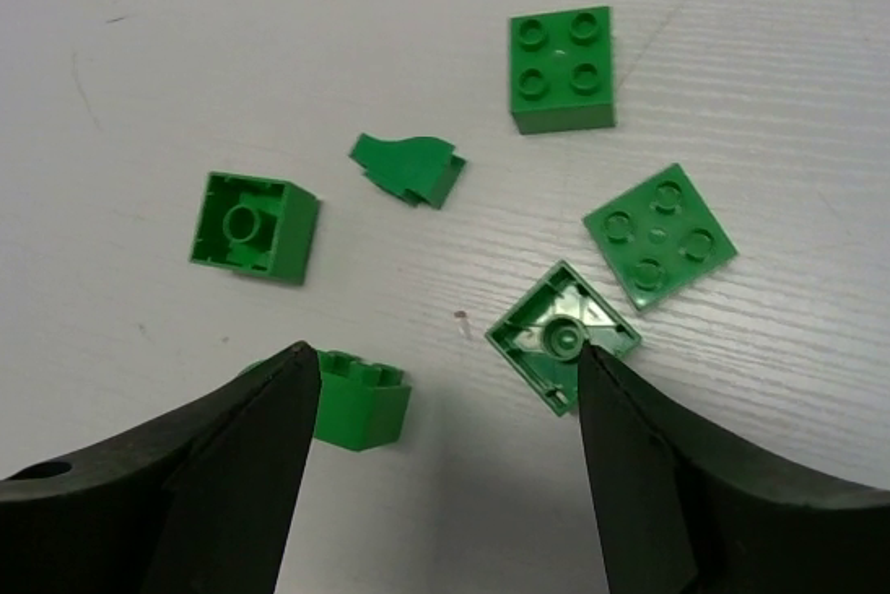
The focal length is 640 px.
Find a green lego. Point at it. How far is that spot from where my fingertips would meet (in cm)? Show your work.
Where the fingertips would meet: at (446, 360), depth ≈ 14.9 cm
Green lego: at (562, 316), depth ≈ 17.9 cm
Ahead = object depth - fingertip depth = 17.9 - 14.9 = 3.0 cm
Right of the fingertips ≈ 3.1 cm
Down from the fingertips ≈ -0.9 cm
Straight-line distance = √(ahead² + right² + down²) = √(3.0² + 3.1² + (-0.9)²) = 4.4 cm
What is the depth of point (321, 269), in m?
0.224
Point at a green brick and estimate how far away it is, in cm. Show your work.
Location: (562, 67)
Opposite edges: (558, 12), (563, 129)
Span in the image = √((563 - 558)² + (129 - 12)²) = 117 px
Real span ≈ 3.5 cm
Depth = focal length × real span / span in the image = 640 × 3.5 / 117 = 19.1 cm
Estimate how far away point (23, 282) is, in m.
0.256
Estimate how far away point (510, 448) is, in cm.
20.0
